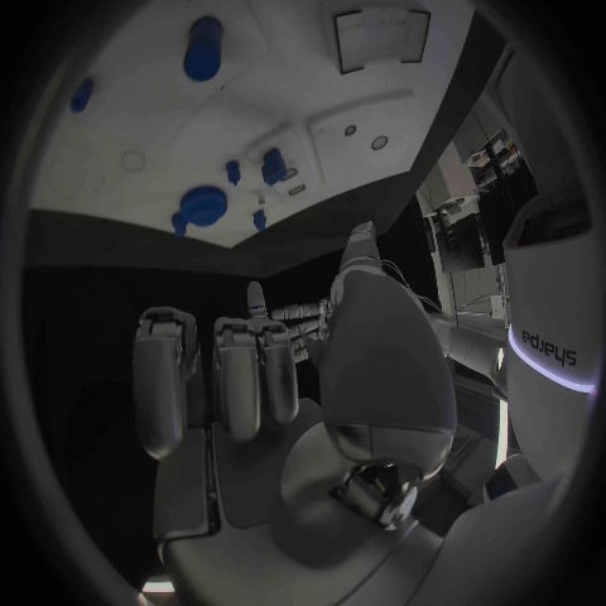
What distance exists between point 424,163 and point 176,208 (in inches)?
15.85

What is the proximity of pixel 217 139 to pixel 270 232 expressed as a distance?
24.7 cm

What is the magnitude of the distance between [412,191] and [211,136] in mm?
411

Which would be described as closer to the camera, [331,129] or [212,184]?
[331,129]

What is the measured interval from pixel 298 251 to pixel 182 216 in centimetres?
42.5

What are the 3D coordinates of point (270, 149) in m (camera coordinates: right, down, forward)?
(-0.029, -0.124, 0.144)

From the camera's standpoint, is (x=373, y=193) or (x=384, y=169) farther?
(x=373, y=193)

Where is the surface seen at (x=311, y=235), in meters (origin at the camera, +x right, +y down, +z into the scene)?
(0.034, -0.151, 0.461)

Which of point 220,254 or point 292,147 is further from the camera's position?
point 220,254

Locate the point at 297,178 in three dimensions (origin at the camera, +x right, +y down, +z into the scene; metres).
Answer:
(-0.002, -0.131, 0.201)

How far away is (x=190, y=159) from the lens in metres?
0.122

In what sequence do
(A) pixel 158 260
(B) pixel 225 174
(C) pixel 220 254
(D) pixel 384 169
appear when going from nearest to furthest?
1. (B) pixel 225 174
2. (D) pixel 384 169
3. (A) pixel 158 260
4. (C) pixel 220 254

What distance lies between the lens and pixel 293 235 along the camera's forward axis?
0.423 metres

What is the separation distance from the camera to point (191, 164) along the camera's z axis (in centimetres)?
12.8

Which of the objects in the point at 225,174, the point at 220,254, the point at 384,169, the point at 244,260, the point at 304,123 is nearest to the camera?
the point at 304,123

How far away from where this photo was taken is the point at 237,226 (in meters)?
0.283

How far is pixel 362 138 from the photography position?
0.494 ft

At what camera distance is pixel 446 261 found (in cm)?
118.2

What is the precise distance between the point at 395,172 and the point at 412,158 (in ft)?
0.126

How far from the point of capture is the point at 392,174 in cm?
24.1

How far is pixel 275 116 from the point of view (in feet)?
0.382

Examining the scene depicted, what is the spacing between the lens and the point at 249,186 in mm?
197

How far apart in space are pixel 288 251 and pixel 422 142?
43.6 centimetres
